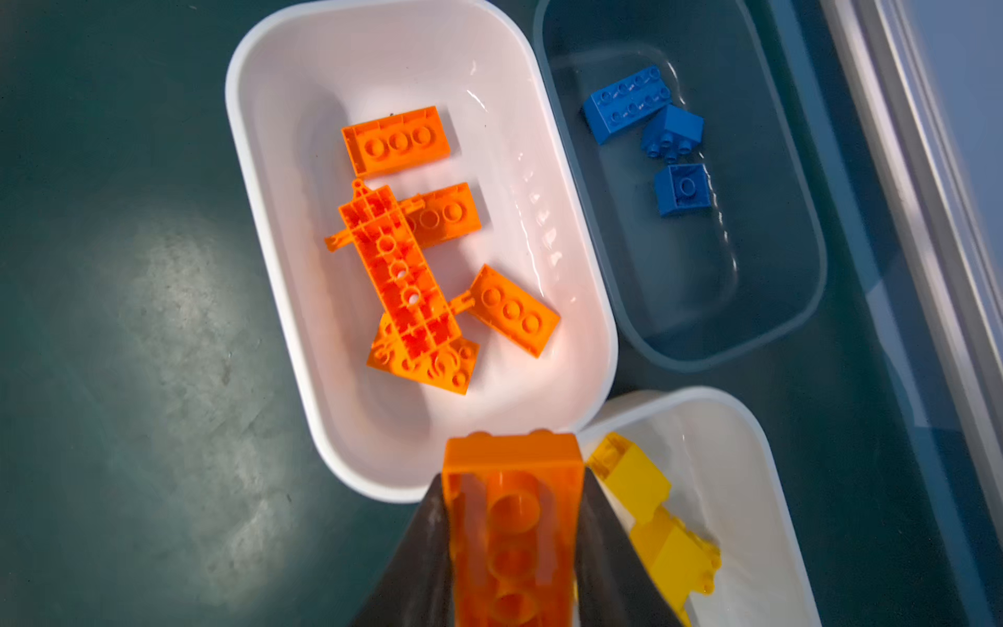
If the orange brick at (392,144) is towed to the left on screen, is it being pulled toward the blue brick at (632,99)?
A. yes B. no

B.

Starting at the blue brick at (632,99) and applying the offset to the orange brick at (392,144) twice, on which side of the orange brick at (392,144) do you land, left or right?
A. right B. left

B.

